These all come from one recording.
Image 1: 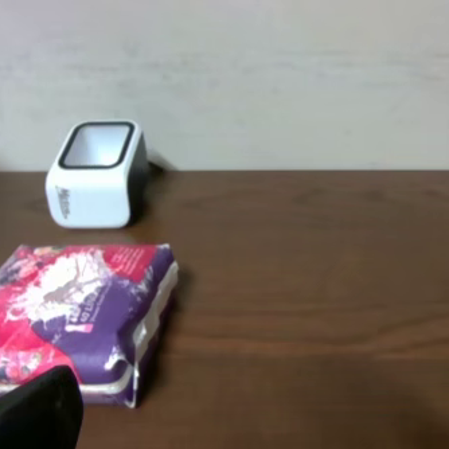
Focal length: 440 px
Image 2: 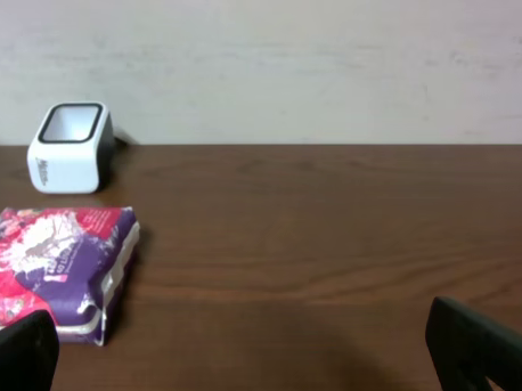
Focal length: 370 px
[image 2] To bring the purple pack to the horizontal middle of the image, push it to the right.
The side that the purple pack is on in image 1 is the left.
